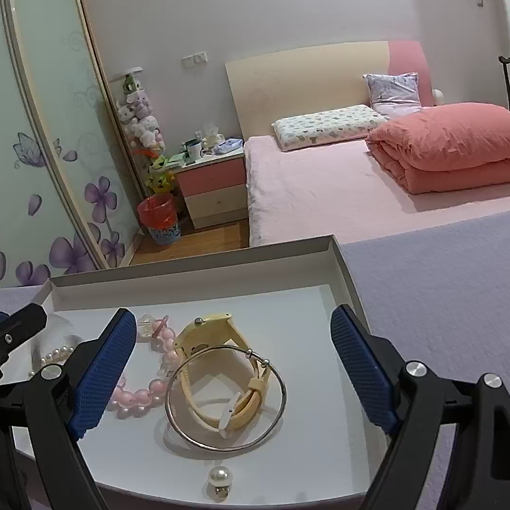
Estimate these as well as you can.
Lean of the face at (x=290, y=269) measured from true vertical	44 degrees
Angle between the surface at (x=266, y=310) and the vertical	88 degrees
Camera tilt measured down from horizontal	33 degrees
